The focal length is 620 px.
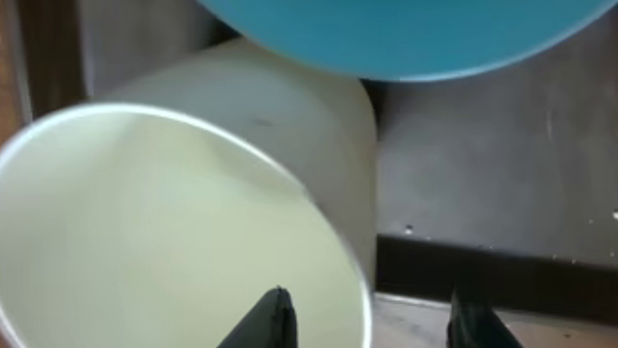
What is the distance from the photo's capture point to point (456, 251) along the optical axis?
0.199 m

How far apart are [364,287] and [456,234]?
3.77 inches

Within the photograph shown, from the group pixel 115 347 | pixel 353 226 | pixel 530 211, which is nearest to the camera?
pixel 353 226

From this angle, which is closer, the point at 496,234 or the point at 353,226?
the point at 353,226

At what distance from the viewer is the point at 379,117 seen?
0.599ft

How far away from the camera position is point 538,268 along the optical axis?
19.5 centimetres

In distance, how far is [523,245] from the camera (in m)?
0.193

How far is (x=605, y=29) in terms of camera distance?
157 mm

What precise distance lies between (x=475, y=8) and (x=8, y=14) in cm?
13.4

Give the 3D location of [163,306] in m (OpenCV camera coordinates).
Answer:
(-0.034, 0.031, 0.153)

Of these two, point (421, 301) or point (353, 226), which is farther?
point (421, 301)

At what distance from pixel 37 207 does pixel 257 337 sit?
7.1 centimetres

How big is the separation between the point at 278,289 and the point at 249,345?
18 mm

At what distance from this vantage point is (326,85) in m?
0.148

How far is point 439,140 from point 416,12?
0.049 meters

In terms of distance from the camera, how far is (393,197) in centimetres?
19.4

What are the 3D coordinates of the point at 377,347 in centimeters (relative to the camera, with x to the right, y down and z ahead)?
(2.6, 6.2, 23.0)

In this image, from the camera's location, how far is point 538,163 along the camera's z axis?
0.587 ft

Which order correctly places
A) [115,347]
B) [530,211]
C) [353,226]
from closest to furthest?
[353,226] < [115,347] < [530,211]

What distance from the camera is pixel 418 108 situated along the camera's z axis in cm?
17.9

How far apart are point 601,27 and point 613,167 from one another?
0.139 feet

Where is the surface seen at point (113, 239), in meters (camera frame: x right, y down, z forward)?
(-0.045, 0.015, 0.151)

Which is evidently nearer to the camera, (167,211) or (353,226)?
(353,226)
